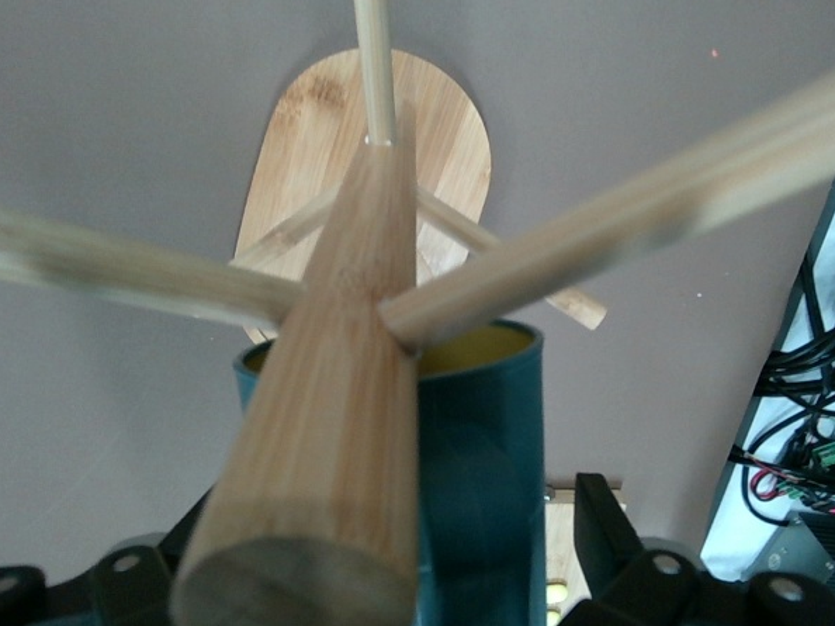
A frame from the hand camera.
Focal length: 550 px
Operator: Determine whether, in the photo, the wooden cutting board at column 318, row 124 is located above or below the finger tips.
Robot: above
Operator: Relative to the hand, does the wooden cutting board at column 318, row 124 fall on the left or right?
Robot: left
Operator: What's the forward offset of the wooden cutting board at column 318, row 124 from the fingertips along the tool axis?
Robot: 14.8 centimeters
